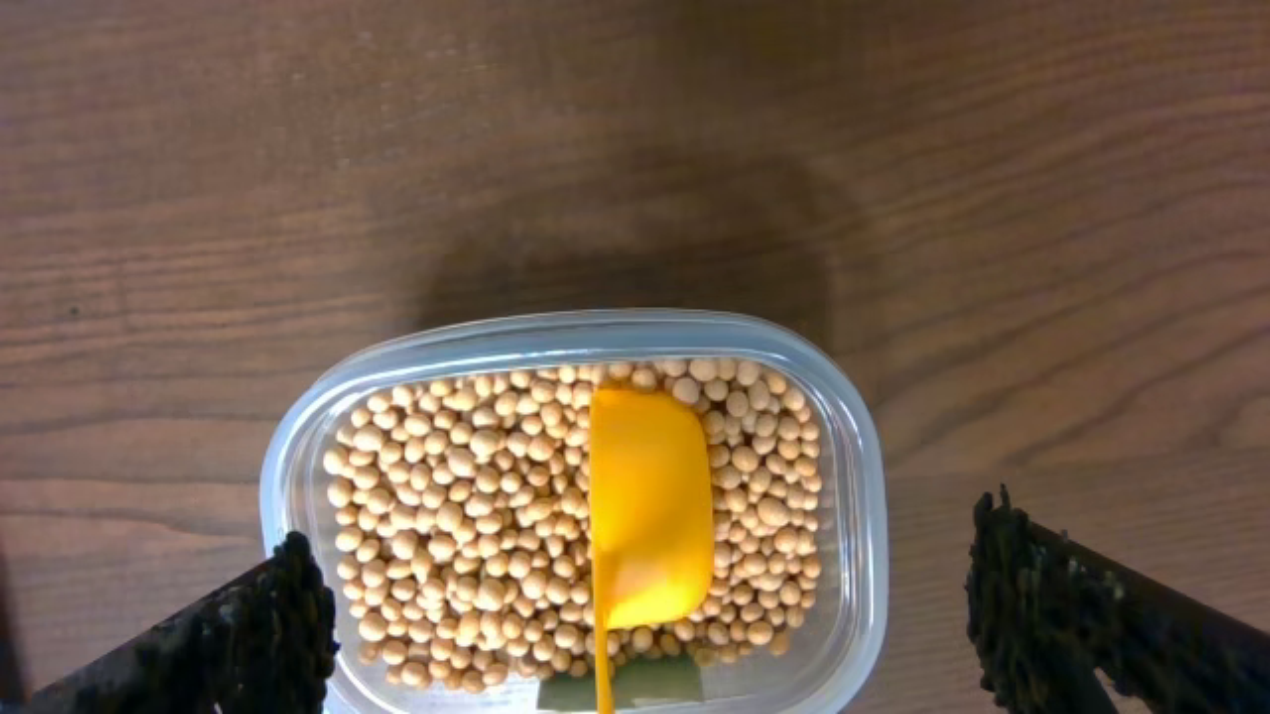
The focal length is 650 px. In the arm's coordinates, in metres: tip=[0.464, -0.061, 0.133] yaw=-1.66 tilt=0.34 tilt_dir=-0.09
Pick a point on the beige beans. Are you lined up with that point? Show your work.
Beige beans: at (477, 518)
Going straight down, the gripper lands at: (629, 467)
Offset right in the image ≈ -0.042 m
Offset up in the image ≈ -0.019 m
Image right, in the arm's axes = (cos(yaw), sin(yaw)) = (cos(-1.66), sin(-1.66)) = (-0.089, -0.996)
Image up, in the arm's axes = (-sin(yaw), cos(yaw)) = (0.996, -0.089)
Move = offset right × image right + offset up × image up = -0.042 × (-0.089, -0.996) + (-0.019) × (0.996, -0.089) = (-0.015, 0.044) m
Goal = tip + move = (0.464, -0.061) + (-0.015, 0.044) = (0.449, -0.017) m
Length of the move = √((-0.015)² + 0.044²) = 0.046 m
Lined up (within 0.02 m)? 0.046 ≥ 0.02, so no
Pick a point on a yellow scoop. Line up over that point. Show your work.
Yellow scoop: at (651, 504)
Going straight down, the gripper lands at: (629, 467)
Offset right in the image ≈ 0.006 m
Offset up in the image ≈ -0.010 m
Image right, in the arm's axes = (cos(yaw), sin(yaw)) = (cos(-1.66), sin(-1.66)) = (-0.089, -0.996)
Image up, in the arm's axes = (-sin(yaw), cos(yaw)) = (0.996, -0.089)
Move = offset right × image right + offset up × image up = 0.006 × (-0.089, -0.996) + (-0.010) × (0.996, -0.089) = (-0.010, -0.005) m
Goal = tip + move = (0.464, -0.061) + (-0.010, -0.005) = (0.454, -0.066) m
Length of the move = √((-0.010)² + (-0.005)²) = 0.011 m
Lined up to begin with (within 0.02 m)? 0.011 < 0.02, so yes
